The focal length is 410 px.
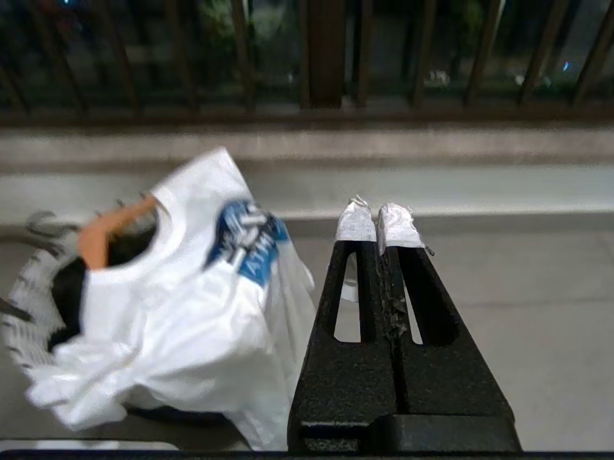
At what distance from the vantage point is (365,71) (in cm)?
87.3

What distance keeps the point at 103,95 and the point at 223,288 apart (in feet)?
2.209

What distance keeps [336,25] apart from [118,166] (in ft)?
1.811

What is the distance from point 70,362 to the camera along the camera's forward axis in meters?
0.522

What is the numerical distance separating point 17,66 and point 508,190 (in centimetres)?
112.8

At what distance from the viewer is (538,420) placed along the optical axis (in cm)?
72.9

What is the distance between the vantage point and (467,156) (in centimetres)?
88.4

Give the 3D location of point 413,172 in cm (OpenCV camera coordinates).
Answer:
(24.8, -13.4, 94.5)

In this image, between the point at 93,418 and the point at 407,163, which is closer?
the point at 93,418

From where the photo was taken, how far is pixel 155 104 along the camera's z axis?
0.972 metres

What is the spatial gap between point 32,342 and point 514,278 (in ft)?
3.048

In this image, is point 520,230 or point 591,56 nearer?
point 591,56

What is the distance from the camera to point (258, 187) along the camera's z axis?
39.12 inches

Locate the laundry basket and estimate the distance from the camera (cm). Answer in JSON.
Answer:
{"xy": [24, 301], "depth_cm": 61.7}

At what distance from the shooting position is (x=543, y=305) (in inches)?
34.97

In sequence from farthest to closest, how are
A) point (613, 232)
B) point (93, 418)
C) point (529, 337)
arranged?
1. point (613, 232)
2. point (529, 337)
3. point (93, 418)

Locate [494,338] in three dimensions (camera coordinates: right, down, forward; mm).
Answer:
(396, 229, 846)

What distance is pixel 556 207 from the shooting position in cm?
99.9
